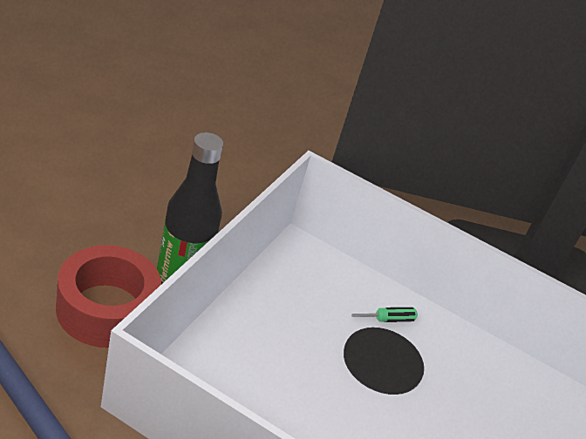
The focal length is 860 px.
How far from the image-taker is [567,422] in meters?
1.012

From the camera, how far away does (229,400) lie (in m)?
0.780

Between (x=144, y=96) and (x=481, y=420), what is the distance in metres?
0.697

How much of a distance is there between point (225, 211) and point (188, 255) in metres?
0.226

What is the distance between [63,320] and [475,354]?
0.494m

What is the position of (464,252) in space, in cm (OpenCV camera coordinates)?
(20.8, 4.0, 105.3)

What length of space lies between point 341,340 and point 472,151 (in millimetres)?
284

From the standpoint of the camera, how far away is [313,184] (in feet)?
3.660

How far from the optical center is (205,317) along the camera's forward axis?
39.60 inches

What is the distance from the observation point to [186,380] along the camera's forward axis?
2.588 ft

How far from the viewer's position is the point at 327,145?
1334mm

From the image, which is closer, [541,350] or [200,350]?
[200,350]

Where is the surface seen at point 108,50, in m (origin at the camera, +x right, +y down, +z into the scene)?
(-0.300, -0.275, 1.395)

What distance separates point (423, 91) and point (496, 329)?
1.028 ft

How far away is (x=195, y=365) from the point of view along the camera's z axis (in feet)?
3.116

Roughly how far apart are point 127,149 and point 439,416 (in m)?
0.565

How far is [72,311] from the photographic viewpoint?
919mm

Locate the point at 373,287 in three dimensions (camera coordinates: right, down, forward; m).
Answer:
(0.104, 0.088, 1.110)

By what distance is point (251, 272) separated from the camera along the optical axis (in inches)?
42.53
